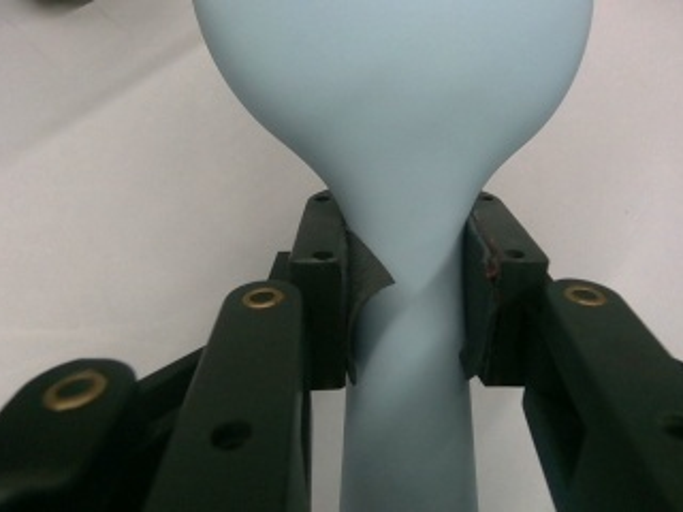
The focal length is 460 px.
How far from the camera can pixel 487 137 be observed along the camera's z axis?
79mm

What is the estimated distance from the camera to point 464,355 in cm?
9.4

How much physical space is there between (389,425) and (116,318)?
0.357 ft

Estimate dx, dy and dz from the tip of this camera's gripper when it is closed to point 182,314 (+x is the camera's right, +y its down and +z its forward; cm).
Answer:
(-6.5, 2.4, 5.2)

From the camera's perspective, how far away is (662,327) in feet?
0.511

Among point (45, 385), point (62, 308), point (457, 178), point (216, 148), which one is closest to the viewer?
point (45, 385)

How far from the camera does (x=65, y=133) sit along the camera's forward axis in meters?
0.184

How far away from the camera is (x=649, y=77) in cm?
19.5

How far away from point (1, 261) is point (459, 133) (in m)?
0.163

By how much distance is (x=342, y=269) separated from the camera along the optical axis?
0.082 meters

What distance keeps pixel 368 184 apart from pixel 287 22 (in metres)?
0.031

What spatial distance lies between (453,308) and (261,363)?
0.045m

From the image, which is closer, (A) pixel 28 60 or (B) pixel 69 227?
(B) pixel 69 227

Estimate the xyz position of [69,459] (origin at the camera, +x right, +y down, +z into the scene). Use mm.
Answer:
(-28, 21, 51)

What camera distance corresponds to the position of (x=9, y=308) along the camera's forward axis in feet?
0.524

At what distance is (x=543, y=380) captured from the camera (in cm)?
7.5

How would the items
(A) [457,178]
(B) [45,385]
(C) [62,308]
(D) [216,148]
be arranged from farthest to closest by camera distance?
1. (D) [216,148]
2. (C) [62,308]
3. (A) [457,178]
4. (B) [45,385]

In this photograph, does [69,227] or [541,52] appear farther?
[69,227]

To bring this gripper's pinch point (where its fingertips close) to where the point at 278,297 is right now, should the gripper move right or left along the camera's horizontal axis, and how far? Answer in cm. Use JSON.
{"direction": "left", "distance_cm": 2.3}

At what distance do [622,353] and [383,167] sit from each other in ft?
0.163

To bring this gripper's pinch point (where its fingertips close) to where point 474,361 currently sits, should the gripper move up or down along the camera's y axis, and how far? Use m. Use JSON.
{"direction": "down", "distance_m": 0.025}

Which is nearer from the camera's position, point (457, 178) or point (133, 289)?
point (457, 178)

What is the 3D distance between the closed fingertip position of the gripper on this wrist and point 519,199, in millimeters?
89

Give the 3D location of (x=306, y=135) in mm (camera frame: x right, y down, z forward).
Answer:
(-6, -22, 85)

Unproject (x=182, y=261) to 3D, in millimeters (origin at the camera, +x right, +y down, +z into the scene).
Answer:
(-55, 2, 165)

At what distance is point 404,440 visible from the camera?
87 mm
